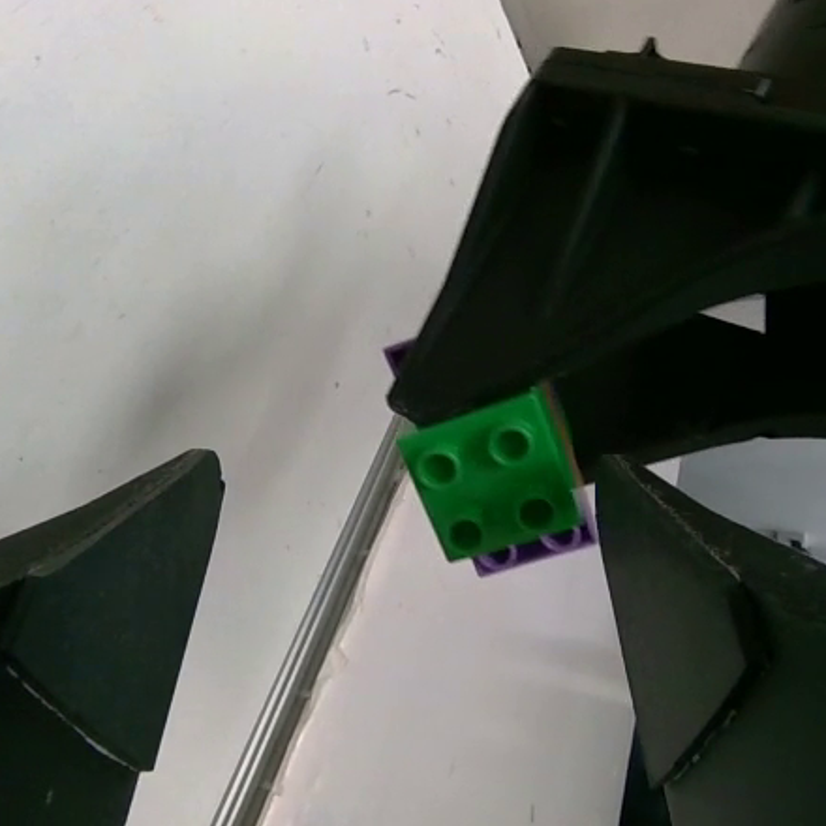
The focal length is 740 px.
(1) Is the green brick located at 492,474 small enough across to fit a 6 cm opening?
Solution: yes
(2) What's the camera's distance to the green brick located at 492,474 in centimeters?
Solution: 15.7
